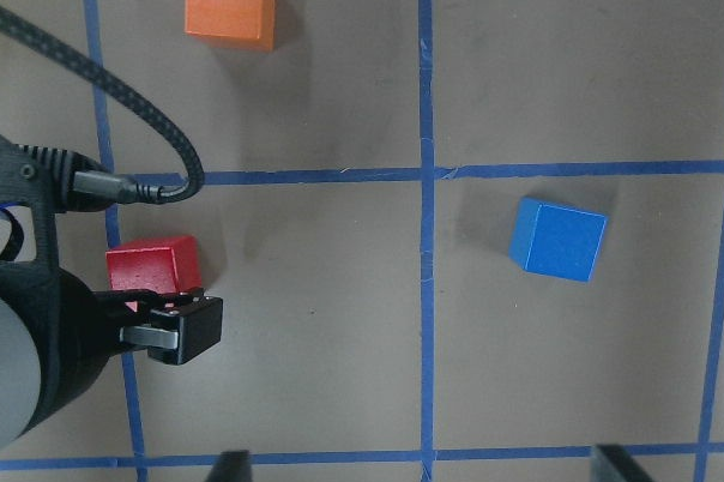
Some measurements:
- For lining up with the blue block located at x=556, y=238, which lateral direction is correct for the gripper?
- Right.
- If the robot picked up the orange block located at x=228, y=4, which horizontal direction would it need to carry it to reach the blue block located at x=556, y=238?
- Right.
- From the camera's view, does the red block located at x=162, y=265 sit left or right of the gripper?
- Left.
- As the frame is displayed, does the orange block located at x=228, y=4 sit down or up from the red block located at x=162, y=265?
- Up.
- If the robot picked up the blue block located at x=556, y=238, which way would it have to carry it in the image to reach the orange block located at x=228, y=4, down or up?
- Up.
